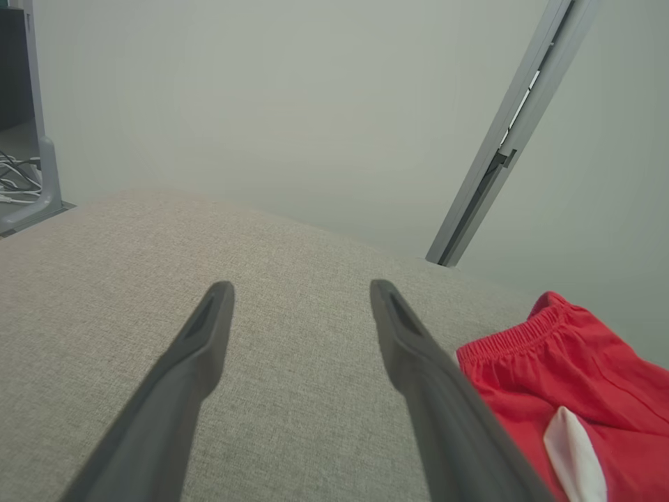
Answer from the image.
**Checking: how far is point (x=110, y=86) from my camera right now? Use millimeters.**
Close to 718 mm.

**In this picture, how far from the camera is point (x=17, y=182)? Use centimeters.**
Approximately 105.5 cm.

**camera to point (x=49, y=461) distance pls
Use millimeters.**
Looks like 148 mm.

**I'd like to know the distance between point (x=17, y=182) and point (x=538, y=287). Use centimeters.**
Roughly 156.7 cm.

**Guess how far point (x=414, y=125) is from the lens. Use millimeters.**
About 660 mm.

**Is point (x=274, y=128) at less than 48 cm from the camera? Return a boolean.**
false

